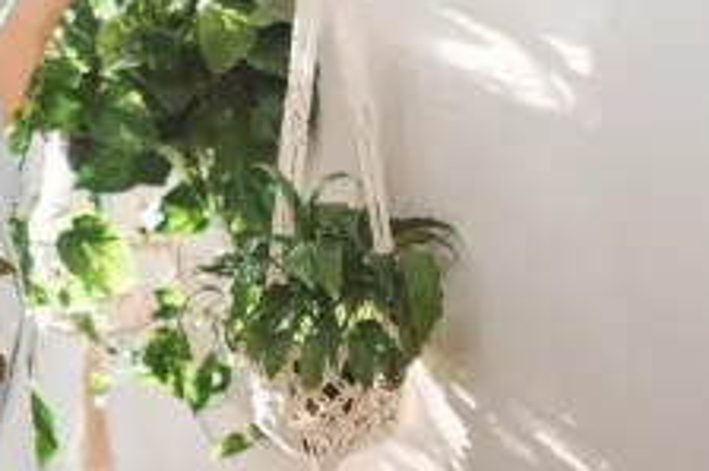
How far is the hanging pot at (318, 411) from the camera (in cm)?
166.5
